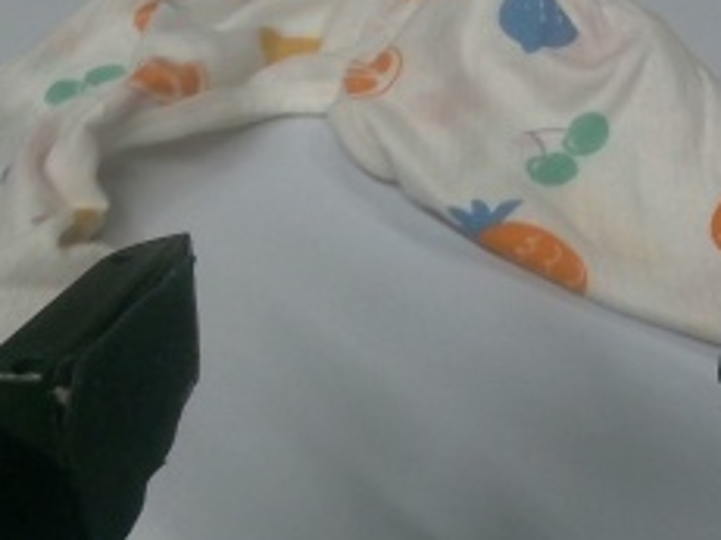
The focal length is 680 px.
From this vantage point, how far off is point <245, 76>?
10.0 inches.
From this vantage point, how far off is point <257, 135>?
9.7 inches.
From this vantage point, how far off is point <226, 460>?
6.9 inches.
From this vantage point, how far off is point <198, 410>?
7.3 inches.
From this vantage point, how far off is point <170, 354>?
3.3 inches.
From this vantage point, how far off is point <719, 273>?
7.3 inches.
